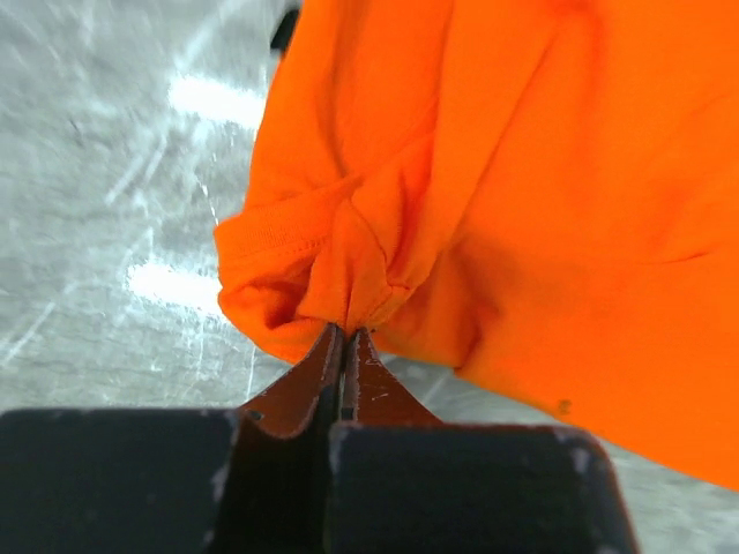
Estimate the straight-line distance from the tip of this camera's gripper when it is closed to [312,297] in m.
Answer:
0.018

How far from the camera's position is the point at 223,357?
198 millimetres

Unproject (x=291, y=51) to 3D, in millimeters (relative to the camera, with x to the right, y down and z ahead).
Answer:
(-28, -83, 163)

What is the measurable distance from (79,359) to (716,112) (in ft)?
0.951

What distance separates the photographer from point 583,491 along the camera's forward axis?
30mm

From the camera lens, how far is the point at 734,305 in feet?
0.673

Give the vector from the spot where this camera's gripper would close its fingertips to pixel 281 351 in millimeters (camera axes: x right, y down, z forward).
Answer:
(-26, 8, 16)

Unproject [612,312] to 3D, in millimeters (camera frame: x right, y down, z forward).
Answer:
(108, 14, 199)

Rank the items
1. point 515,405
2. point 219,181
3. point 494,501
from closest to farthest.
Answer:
1. point 494,501
2. point 219,181
3. point 515,405

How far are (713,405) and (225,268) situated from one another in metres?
0.231

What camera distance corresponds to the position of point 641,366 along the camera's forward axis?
0.204 meters

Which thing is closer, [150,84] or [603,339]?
[150,84]

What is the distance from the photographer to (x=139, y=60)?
0.173m

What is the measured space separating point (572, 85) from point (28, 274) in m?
0.234

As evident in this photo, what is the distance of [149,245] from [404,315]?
0.358 ft

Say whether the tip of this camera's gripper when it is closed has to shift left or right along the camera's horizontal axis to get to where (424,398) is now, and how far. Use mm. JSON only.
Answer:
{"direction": "right", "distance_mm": 32}

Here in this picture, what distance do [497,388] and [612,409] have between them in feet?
0.195

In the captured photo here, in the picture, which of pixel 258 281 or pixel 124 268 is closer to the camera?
pixel 258 281

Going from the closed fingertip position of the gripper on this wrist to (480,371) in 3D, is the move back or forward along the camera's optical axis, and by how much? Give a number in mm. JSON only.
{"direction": "forward", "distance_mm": 42}

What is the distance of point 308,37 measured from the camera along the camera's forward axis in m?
0.161

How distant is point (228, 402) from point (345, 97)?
5.48 inches

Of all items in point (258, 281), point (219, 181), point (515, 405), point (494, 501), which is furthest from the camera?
point (515, 405)

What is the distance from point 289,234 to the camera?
16.4 centimetres

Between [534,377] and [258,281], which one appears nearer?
[258,281]

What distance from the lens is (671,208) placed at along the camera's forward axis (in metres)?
0.192

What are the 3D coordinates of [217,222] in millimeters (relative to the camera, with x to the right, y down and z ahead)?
(-62, -24, 187)

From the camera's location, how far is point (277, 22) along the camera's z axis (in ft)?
0.573
